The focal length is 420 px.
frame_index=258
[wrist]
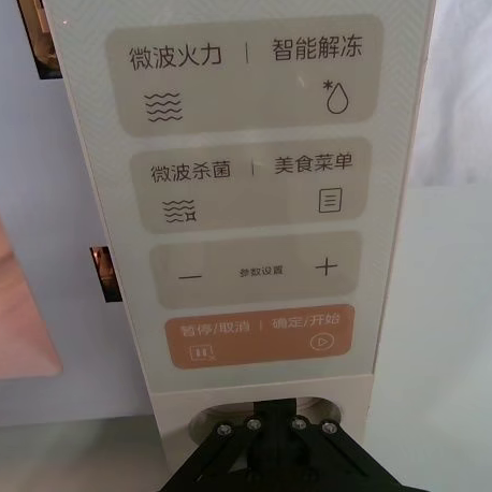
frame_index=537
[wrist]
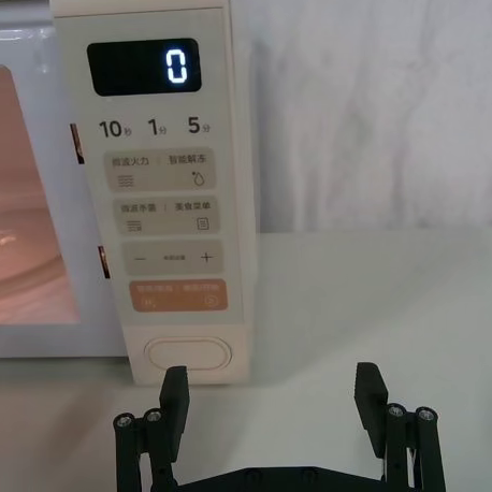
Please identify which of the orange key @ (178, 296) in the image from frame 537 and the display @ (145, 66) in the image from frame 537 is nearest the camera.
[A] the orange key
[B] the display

B

